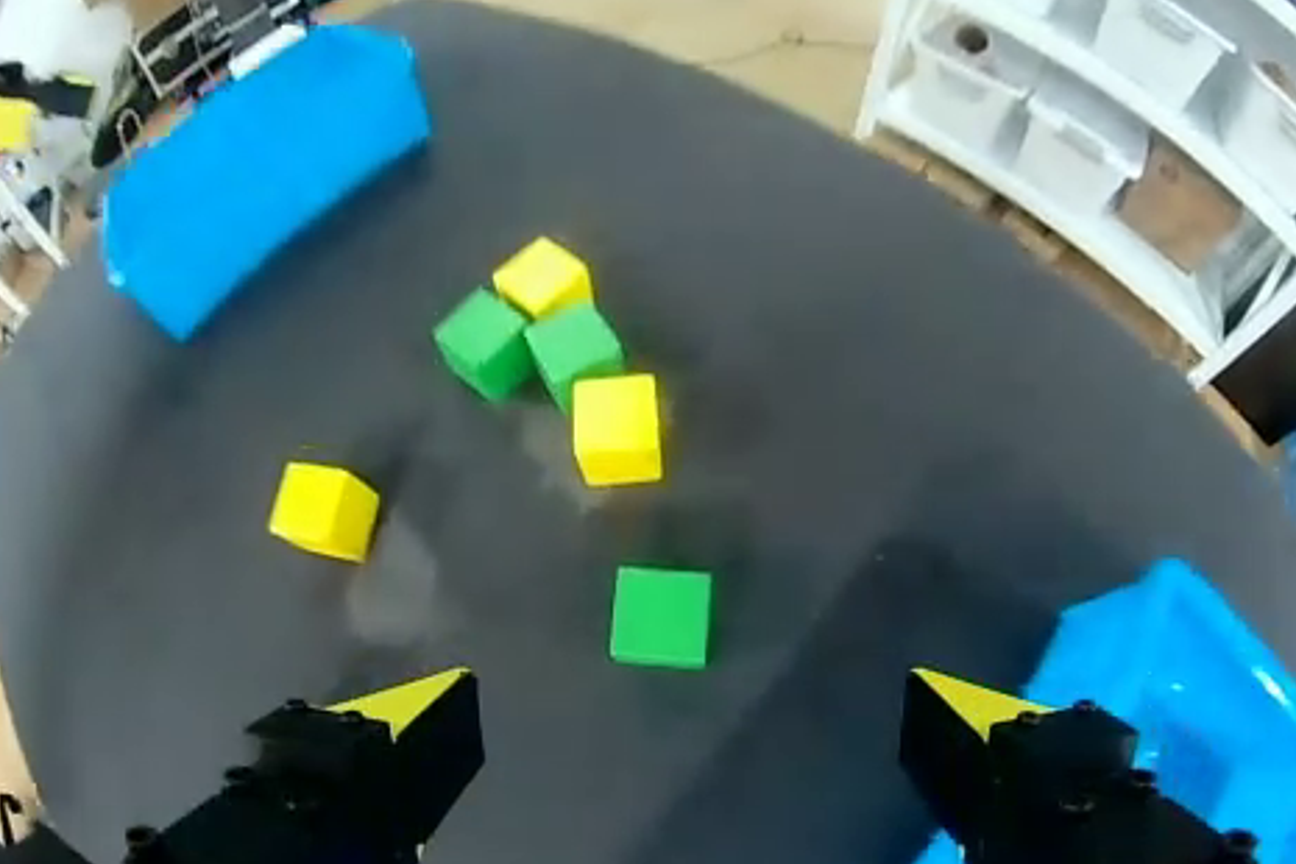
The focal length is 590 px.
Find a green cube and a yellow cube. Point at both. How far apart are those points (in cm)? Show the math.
Green cube: at (659, 606), depth ≈ 18.1 cm
Yellow cube: at (617, 430), depth ≈ 20.4 cm
Difference across the image ≈ 5.9 cm
Depth difference = 20.4 - 18.1 = 2.3 cm
Distance = √(difference across the image² + depth difference²) = √(5.9² + 2.3²) = 6.3 cm
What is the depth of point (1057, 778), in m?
0.06
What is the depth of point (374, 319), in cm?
25.8
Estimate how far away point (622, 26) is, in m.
1.62
